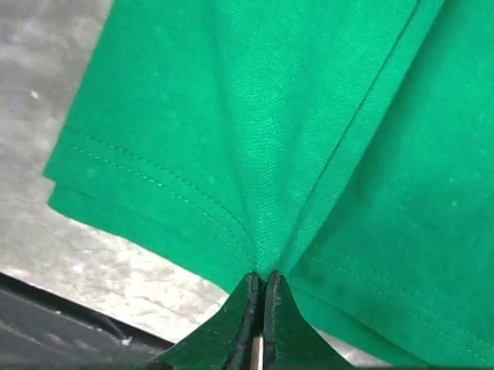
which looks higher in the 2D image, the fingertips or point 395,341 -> The fingertips.
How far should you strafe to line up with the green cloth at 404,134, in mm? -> Right 50 mm.
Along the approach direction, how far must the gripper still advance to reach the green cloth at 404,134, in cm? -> 5.3 cm.
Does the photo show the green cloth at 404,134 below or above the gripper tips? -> Above.
